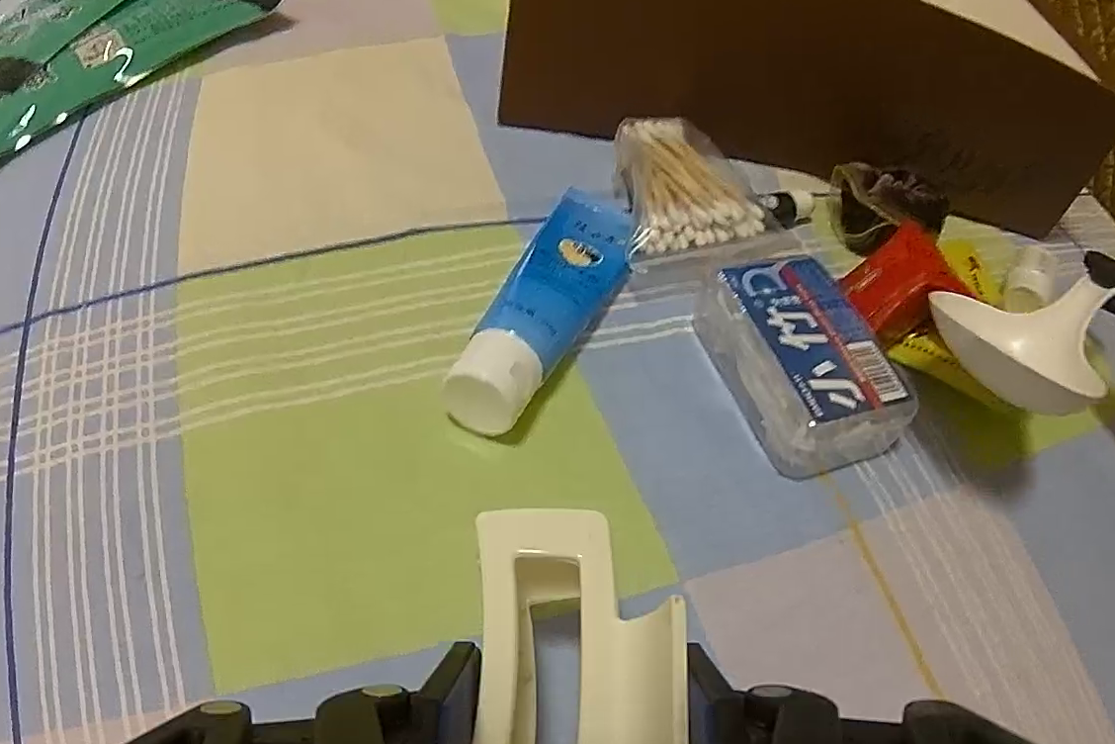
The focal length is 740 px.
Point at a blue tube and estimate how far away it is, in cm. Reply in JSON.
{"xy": [571, 267], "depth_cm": 27.5}
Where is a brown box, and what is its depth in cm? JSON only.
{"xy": [813, 26], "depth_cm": 27.6}
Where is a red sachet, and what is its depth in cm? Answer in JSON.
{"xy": [895, 280], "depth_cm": 27.2}
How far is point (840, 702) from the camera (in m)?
0.215
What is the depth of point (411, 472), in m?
0.235
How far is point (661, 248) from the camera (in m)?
0.288
